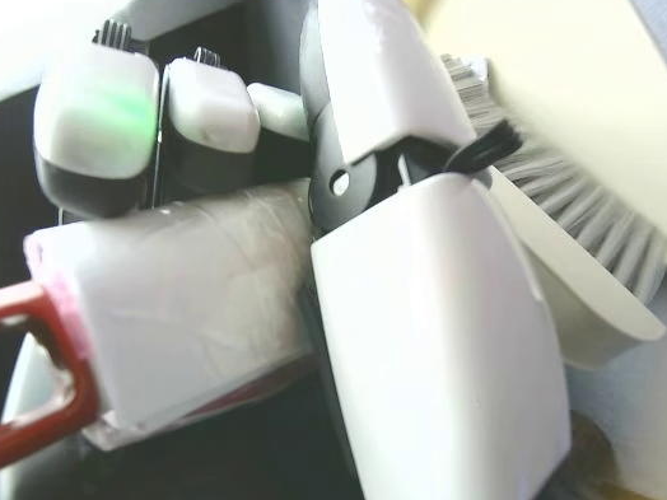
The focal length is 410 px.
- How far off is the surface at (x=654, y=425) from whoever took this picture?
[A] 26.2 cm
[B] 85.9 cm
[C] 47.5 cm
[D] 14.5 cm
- [A] 26.2 cm
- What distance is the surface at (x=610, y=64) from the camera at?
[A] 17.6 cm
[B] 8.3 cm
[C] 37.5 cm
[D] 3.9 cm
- [A] 17.6 cm
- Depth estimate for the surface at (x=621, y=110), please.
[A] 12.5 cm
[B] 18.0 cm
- [B] 18.0 cm
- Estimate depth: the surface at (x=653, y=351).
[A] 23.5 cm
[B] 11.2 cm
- [A] 23.5 cm
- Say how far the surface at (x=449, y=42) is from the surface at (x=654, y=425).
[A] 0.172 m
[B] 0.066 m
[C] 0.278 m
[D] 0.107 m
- [C] 0.278 m
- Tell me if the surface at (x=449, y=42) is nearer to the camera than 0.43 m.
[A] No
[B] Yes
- [B] Yes
